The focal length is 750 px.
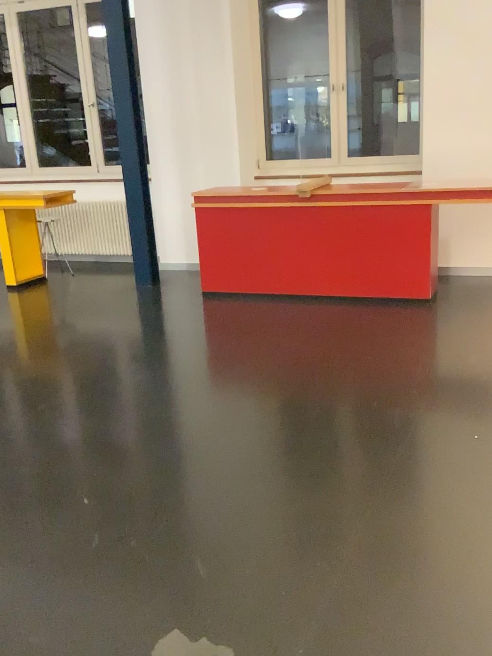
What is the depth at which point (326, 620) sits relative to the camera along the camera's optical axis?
2.21 m

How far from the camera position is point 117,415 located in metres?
3.93

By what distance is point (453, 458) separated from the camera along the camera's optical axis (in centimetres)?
320

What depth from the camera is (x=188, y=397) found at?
412 centimetres

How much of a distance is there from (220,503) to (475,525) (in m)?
0.97

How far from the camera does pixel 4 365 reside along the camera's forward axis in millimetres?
4878

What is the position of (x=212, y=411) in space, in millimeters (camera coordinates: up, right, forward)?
(-438, -172, 3903)

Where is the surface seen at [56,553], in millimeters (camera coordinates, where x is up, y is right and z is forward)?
(-805, -673, 2673)

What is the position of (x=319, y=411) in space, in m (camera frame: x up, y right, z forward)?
(-0.43, 0.38, 3.84)

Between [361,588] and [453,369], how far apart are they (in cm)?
220

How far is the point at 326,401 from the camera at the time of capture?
397cm

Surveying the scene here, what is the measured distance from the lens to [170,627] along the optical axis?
2.23 metres

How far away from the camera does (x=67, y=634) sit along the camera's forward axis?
223cm

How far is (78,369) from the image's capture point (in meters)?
4.71
